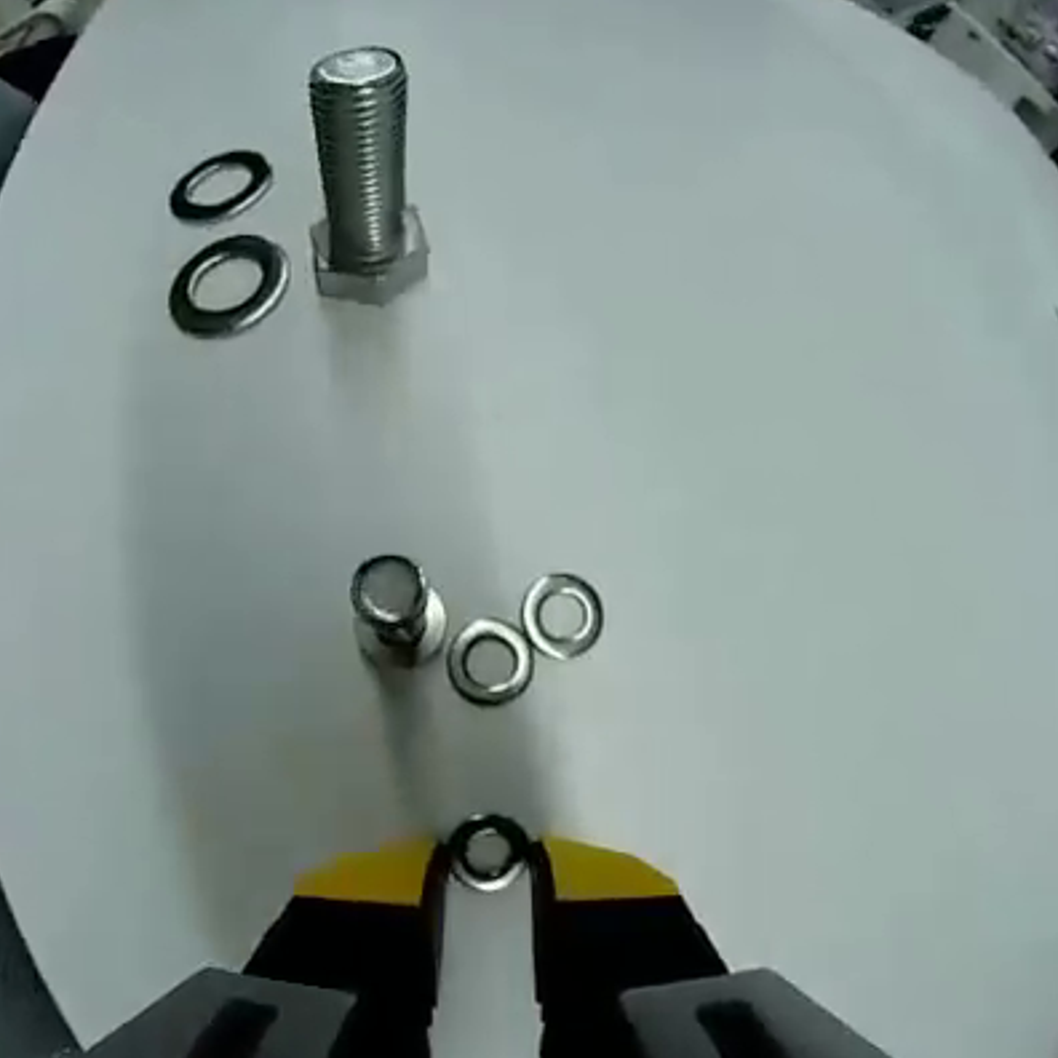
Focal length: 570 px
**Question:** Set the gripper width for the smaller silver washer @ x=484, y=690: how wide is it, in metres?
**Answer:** 0.019

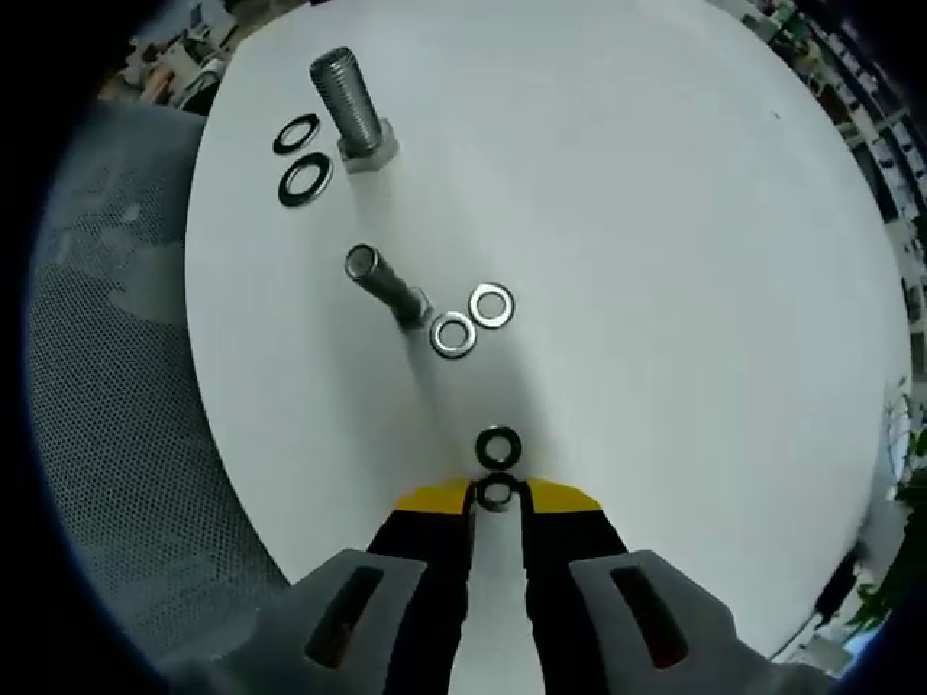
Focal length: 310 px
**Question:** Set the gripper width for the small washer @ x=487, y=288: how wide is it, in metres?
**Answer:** 0.019

